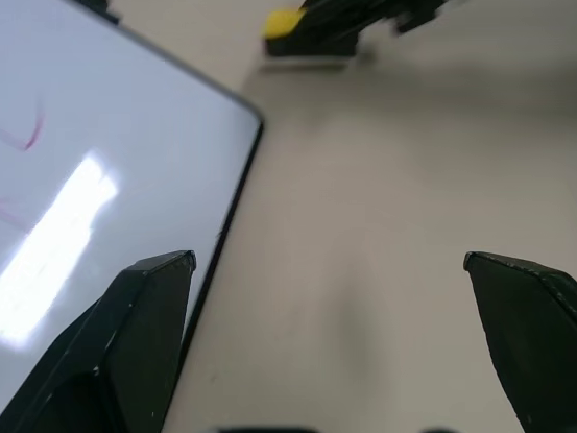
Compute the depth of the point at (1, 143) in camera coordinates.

I'd estimate 7.0 in.

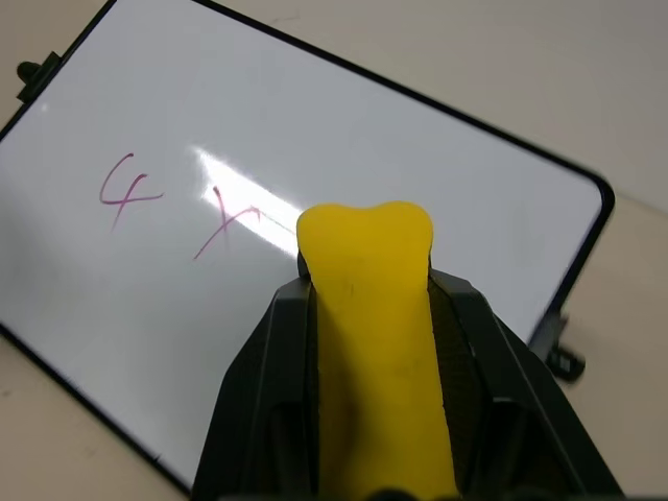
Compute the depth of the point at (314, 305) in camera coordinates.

I'd estimate 3.5 in.

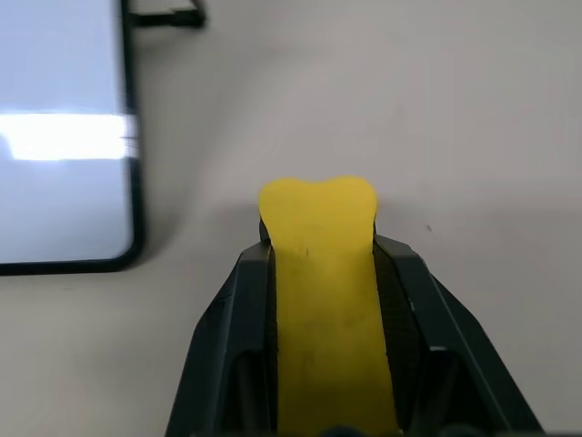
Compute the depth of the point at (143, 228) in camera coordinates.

I'd estimate 3.9 in.

